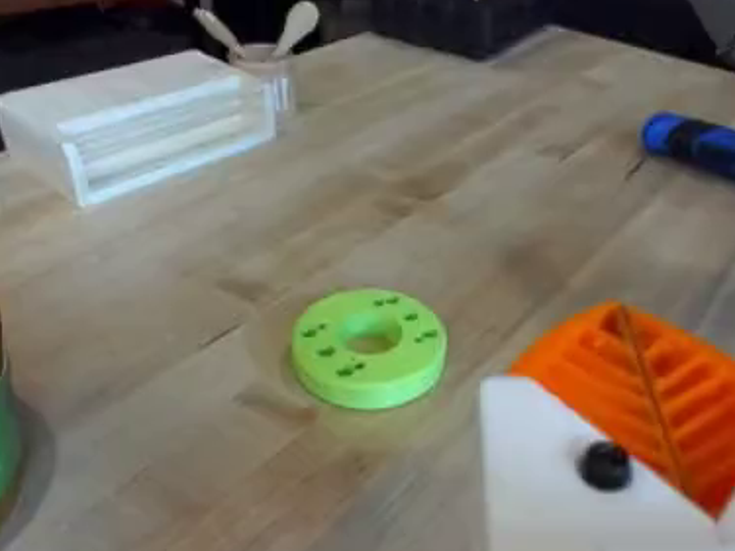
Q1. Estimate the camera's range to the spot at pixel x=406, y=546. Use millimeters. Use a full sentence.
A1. In camera coordinates, the spot at pixel x=406, y=546 has a depth of 325 millimeters.

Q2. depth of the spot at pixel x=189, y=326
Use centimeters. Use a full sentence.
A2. From the lens, the spot at pixel x=189, y=326 is about 46 centimeters away.

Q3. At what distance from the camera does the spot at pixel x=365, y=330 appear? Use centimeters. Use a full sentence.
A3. The spot at pixel x=365, y=330 is at a depth of 44 centimeters.

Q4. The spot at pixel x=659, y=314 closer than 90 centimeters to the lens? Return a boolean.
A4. True

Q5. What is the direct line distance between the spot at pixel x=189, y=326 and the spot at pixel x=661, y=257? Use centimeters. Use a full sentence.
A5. Measured point to point, the spot at pixel x=189, y=326 and the spot at pixel x=661, y=257 are 35 centimeters apart.

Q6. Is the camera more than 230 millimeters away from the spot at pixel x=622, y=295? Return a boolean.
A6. True

